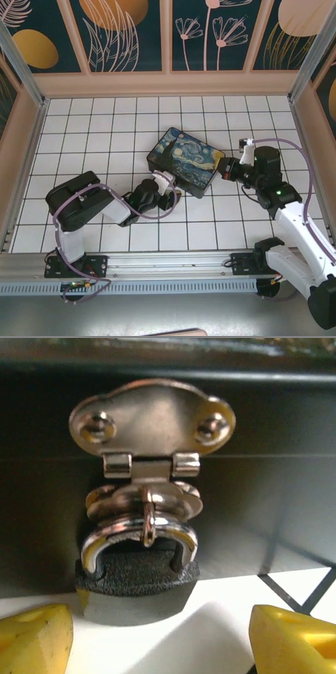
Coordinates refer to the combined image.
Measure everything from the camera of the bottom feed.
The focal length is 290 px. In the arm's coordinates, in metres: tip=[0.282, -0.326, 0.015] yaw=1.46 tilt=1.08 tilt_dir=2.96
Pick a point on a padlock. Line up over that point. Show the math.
Padlock: pixel (136, 581)
Where the gripper would land: (160, 618)
Error right in the image ~ -0.009 m
Error up in the image ~ 0.004 m
Image right, in the arm's axes = (cos(yaw), sin(yaw)) = (cos(1.46), sin(1.46)) = (0.111, 0.994)
Image up, in the arm's axes = (-sin(yaw), cos(yaw)) = (-0.994, 0.111)
Move = error right * image right + error up * image up = -0.009 * (0.111, 0.994) + 0.004 * (-0.994, 0.111) = (-0.005, -0.009) m
Goal = tip + move = (0.282, -0.326) + (-0.005, -0.009) = (0.277, -0.335) m
Distance to move = sqrt((-0.005)**2 + (-0.009)**2) = 0.010 m
Lined up already (within 0.02 m)? 0.010 < 0.02, so yes
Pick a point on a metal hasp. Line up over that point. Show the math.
Metal hasp: pixel (151, 428)
Where the gripper would land: (160, 618)
Error right in the image ~ -0.011 m
Error up in the image ~ 0.016 m
Image right, in the arm's axes = (cos(yaw), sin(yaw)) = (cos(1.46), sin(1.46)) = (0.111, 0.994)
Image up, in the arm's axes = (-sin(yaw), cos(yaw)) = (-0.994, 0.111)
Move = error right * image right + error up * image up = -0.011 * (0.111, 0.994) + 0.016 * (-0.994, 0.111) = (-0.017, -0.009) m
Goal = tip + move = (0.282, -0.326) + (-0.017, -0.009) = (0.265, -0.335) m
Distance to move = sqrt((-0.017)**2 + (-0.009)**2) = 0.019 m
Lined up already (within 0.02 m)? 0.019 < 0.02, so yes
